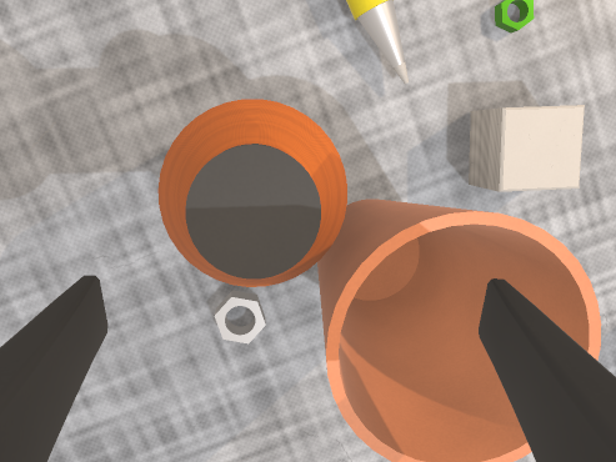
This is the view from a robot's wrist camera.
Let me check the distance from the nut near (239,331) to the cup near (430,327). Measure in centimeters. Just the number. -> 8.1
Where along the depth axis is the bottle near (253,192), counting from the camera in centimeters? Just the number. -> 11.6
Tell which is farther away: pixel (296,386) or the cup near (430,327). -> pixel (296,386)
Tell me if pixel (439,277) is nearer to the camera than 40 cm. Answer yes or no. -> Yes
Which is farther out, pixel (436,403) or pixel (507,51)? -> pixel (507,51)
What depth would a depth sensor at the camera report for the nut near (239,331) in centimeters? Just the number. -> 22.9
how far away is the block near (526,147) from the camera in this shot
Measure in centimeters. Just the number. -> 20.1
